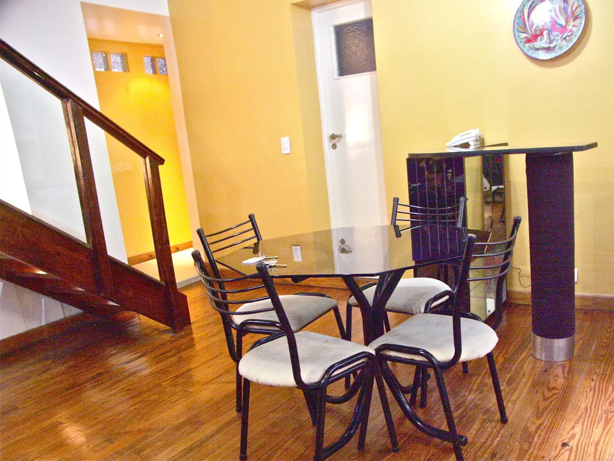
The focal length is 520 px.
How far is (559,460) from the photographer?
5.95 feet

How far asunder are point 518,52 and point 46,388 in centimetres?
334

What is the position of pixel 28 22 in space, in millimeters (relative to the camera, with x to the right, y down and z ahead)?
(-1995, -1485, 3711)

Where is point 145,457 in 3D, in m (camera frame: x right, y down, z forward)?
(-0.66, 0.92, 2.11)

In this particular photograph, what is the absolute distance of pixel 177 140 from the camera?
5133 mm

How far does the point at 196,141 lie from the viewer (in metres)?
4.80

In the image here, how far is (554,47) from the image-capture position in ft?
9.83

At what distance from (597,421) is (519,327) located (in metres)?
1.00

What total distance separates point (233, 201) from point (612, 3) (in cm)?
315

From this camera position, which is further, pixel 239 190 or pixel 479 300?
pixel 239 190

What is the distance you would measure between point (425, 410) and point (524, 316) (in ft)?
4.19

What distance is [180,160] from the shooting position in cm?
543

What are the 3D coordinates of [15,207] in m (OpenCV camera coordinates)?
(-1.63, -0.13, 2.89)

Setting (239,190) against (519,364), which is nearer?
(519,364)

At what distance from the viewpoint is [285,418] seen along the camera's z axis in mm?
2293

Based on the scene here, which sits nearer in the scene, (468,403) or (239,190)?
(468,403)

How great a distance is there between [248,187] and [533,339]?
8.96ft

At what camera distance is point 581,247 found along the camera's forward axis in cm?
316

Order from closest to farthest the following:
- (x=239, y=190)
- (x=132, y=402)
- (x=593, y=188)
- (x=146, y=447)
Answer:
(x=146, y=447) < (x=132, y=402) < (x=593, y=188) < (x=239, y=190)

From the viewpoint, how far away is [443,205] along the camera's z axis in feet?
10.3

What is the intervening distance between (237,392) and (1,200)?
1.70 m

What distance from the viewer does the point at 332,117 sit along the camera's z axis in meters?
4.22

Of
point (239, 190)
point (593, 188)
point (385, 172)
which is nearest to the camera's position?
point (593, 188)
